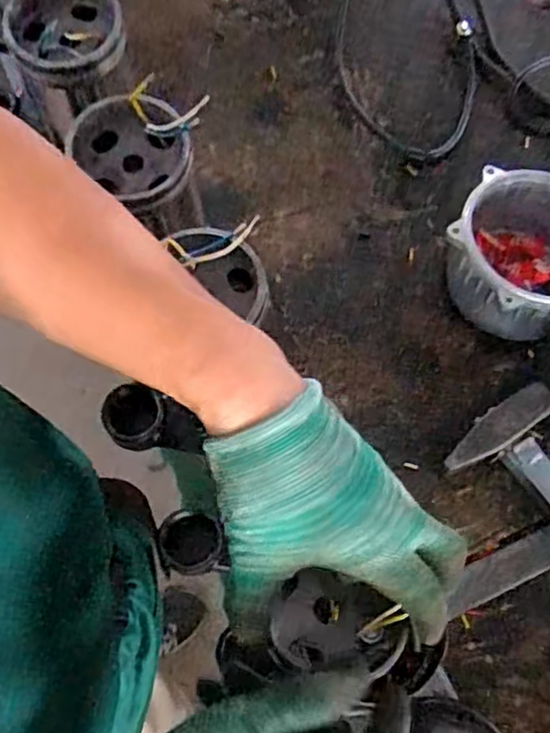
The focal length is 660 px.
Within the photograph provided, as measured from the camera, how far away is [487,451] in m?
0.593

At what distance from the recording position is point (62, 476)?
0.344m

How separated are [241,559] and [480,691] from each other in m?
0.335

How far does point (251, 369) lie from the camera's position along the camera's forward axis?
1.082 ft

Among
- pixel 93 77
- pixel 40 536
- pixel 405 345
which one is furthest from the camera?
pixel 405 345

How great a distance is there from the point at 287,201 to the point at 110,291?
0.441m

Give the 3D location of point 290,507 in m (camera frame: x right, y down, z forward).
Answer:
(0.007, 0.068, 0.312)

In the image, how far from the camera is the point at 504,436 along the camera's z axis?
598 millimetres

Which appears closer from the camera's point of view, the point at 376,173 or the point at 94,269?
the point at 94,269

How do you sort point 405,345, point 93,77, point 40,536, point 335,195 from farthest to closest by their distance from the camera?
1. point 335,195
2. point 405,345
3. point 93,77
4. point 40,536

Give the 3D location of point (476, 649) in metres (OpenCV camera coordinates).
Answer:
(0.176, 0.247, 0.544)

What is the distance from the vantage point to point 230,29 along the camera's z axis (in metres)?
0.853

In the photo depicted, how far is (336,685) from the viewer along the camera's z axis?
0.961 ft

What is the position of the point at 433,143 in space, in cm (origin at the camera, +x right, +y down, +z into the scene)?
(17.4, -23.7, 77.9)

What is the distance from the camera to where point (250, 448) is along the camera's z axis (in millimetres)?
312

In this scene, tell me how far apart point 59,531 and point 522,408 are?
44.2 centimetres

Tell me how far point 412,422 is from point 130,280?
0.364 meters

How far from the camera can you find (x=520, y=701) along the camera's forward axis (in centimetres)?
52.6

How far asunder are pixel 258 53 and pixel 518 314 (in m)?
0.448

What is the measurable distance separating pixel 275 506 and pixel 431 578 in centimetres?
9.2

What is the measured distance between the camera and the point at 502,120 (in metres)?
0.804

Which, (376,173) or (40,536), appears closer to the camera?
(40,536)

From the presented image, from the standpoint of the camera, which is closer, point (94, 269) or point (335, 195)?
point (94, 269)
